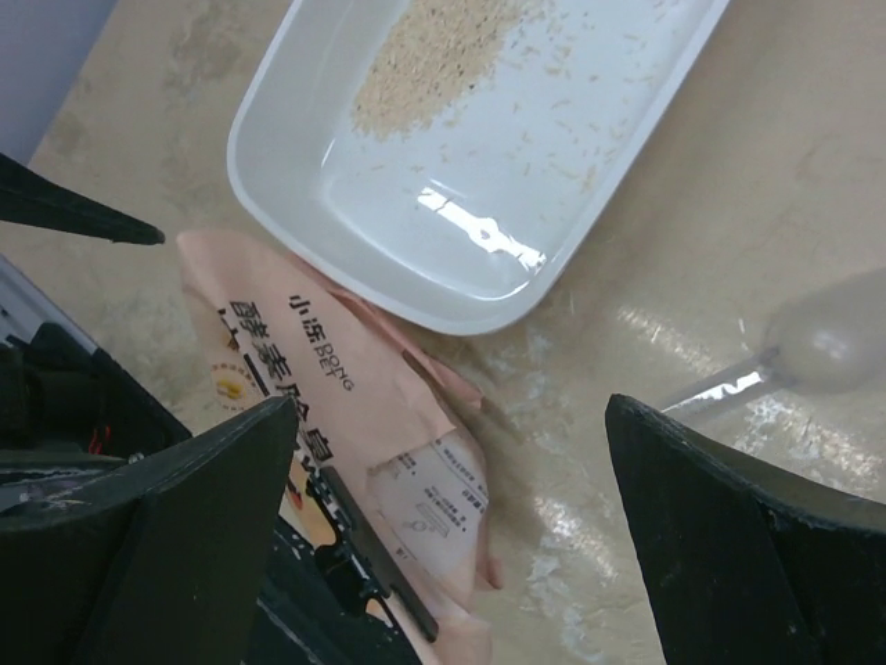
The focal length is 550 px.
(1) From the orange-pink litter bag at pixel x=281, y=331, is the tray at pixel x=450, y=220 down or up in the frame?
A. down
B. up
Solution: B
(2) Gripper fixed: must the orange-pink litter bag at pixel x=281, y=331 move left to align with it?
A. No
B. Yes
Solution: A
(3) Moving the tray at pixel x=450, y=220 horizontally to reach the orange-pink litter bag at pixel x=281, y=331: right or left?
A. right
B. left
Solution: B
(4) Does sliding the tray at pixel x=450, y=220 across to the orange-pink litter bag at pixel x=281, y=331 bring it closer to the camera or take it farther from the camera?
A. closer
B. farther
Solution: A
